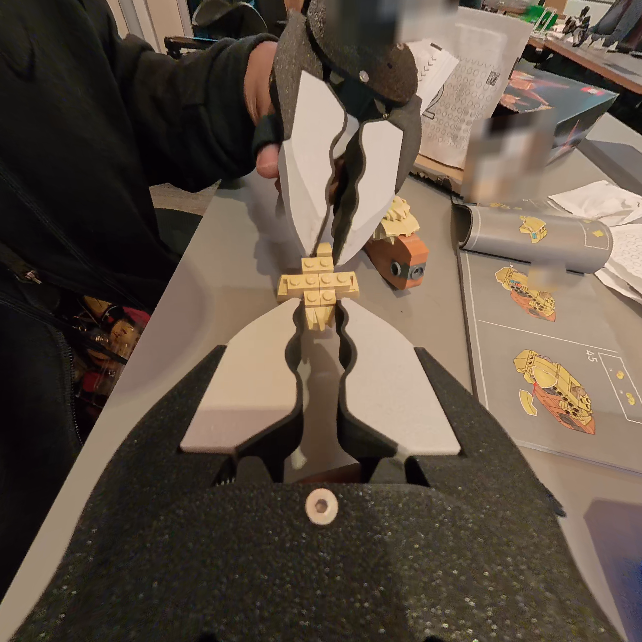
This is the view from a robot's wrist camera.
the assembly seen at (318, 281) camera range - 13.7 centimeters
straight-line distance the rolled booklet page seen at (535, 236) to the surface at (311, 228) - 24.1 centimeters
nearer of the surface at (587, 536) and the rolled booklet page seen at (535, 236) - The surface at (587, 536)
